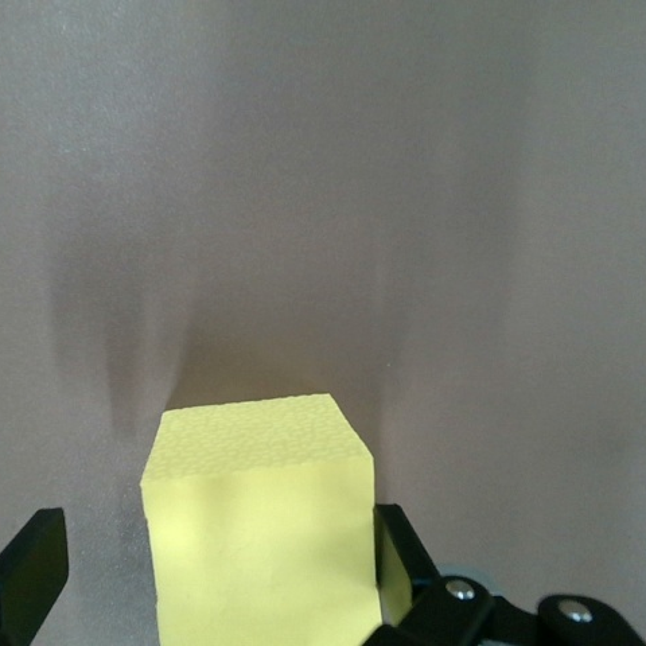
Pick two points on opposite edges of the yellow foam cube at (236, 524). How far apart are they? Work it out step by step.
Actual size ≈ 5.6 cm
Endpoints: (150, 529), (372, 518)
Size in the image = √((372 − 150)² + (529 − 518)²) = 222 px
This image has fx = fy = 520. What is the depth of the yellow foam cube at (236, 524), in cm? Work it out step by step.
Distance from the camera = focal length × actual size / size in the image = 520 × 5.6 / 222 = 13.1 cm
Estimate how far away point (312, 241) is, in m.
0.18
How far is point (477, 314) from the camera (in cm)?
18.9
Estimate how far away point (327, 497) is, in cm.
13.1
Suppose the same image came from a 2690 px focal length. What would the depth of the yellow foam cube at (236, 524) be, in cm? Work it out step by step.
Distance from the camera = focal length × actual size / size in the image = 2690 × 5.6 / 222 = 67.9 cm
